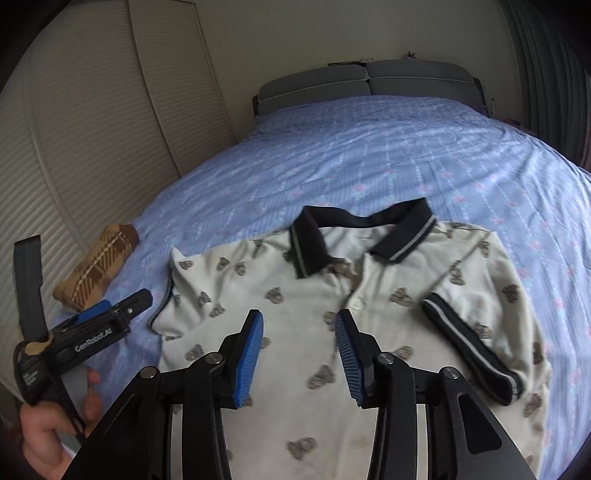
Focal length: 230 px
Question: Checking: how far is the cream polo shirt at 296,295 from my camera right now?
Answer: 8.9 inches

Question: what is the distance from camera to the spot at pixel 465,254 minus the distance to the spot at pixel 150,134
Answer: -38.3 inches

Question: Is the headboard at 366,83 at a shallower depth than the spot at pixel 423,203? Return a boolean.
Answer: false

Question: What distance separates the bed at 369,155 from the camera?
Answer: 17.8 inches

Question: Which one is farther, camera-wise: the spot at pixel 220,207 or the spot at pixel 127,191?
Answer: the spot at pixel 127,191

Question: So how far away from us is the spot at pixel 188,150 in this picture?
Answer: 60.1 inches

